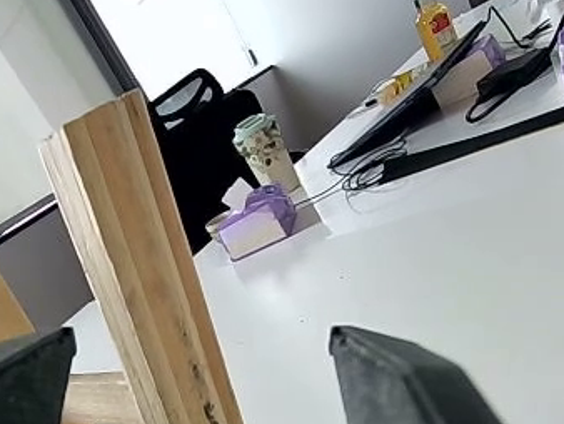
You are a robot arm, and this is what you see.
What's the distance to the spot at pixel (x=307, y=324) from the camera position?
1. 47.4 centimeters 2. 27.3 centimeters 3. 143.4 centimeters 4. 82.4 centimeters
1. 47.4 centimeters
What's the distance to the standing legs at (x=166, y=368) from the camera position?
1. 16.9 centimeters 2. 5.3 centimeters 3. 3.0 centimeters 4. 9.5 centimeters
1. 16.9 centimeters
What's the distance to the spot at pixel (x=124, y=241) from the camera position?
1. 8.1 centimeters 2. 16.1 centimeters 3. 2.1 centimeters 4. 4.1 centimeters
2. 16.1 centimeters
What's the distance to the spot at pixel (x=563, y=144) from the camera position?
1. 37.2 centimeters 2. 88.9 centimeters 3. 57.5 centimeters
3. 57.5 centimeters
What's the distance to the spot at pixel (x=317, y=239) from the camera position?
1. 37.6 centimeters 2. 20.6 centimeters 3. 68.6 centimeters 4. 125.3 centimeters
3. 68.6 centimeters
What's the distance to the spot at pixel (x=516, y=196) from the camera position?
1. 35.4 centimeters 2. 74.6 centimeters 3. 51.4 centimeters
3. 51.4 centimeters
